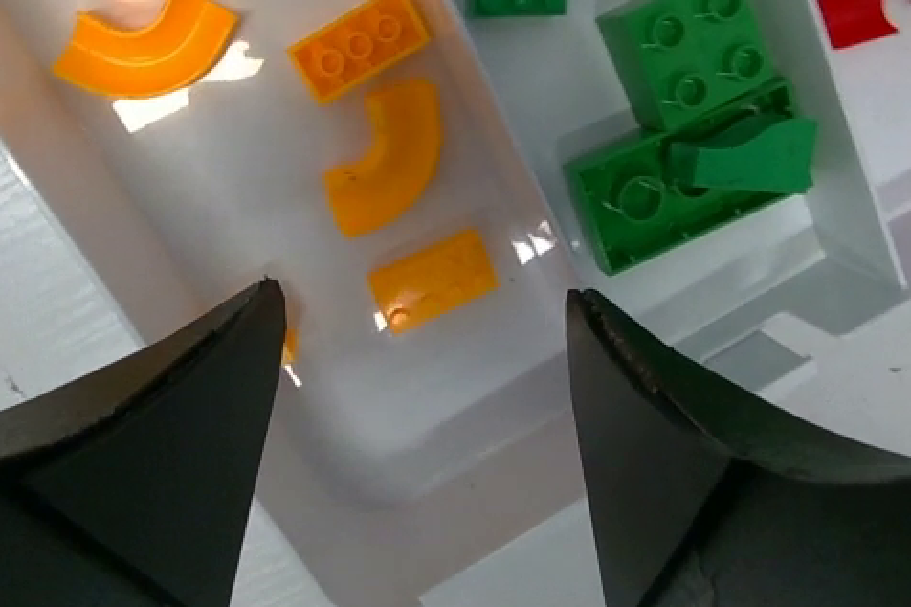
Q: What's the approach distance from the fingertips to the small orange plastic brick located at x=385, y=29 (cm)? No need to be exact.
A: 7 cm from the fingertips.
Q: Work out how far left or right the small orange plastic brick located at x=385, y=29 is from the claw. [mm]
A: Roughly 12 mm to the left.
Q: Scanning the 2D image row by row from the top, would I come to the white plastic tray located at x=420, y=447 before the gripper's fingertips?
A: No.
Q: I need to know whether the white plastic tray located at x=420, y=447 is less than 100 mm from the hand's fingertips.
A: Yes.
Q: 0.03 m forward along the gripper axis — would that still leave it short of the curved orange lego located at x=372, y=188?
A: Yes.
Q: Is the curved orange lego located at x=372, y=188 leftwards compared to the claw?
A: Yes.
